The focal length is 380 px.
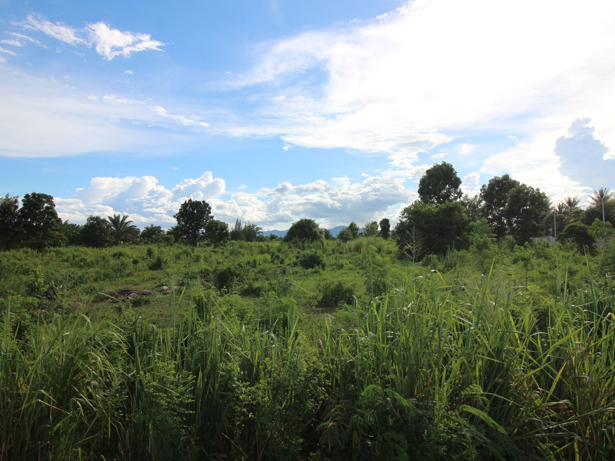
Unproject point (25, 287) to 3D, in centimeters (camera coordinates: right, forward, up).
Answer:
(-528, 724, -107)

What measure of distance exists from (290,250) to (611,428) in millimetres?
15247

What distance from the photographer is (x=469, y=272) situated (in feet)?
9.54

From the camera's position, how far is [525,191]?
24.9 m

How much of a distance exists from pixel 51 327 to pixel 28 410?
62 centimetres

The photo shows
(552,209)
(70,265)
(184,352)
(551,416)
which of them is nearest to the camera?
(551,416)

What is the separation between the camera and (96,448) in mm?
2127

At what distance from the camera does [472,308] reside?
2.49 metres

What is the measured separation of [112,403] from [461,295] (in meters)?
2.35

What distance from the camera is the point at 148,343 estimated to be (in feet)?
9.24

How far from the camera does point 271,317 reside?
310cm

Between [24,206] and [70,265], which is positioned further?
[24,206]

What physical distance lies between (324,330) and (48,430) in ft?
6.30

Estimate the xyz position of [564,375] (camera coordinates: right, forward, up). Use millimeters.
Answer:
(1443, 2064, -812)

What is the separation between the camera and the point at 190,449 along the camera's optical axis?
6.15 ft

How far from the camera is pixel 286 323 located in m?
3.94

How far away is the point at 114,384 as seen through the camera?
6.92 feet

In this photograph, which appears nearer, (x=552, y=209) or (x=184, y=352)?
(x=184, y=352)

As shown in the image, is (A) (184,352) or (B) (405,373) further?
(A) (184,352)

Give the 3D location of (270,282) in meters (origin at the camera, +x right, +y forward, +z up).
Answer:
(-0.69, 7.11, -0.99)

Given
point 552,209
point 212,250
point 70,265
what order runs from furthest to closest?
point 552,209 > point 212,250 > point 70,265

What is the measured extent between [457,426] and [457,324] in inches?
39.6

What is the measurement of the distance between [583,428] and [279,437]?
5.00ft
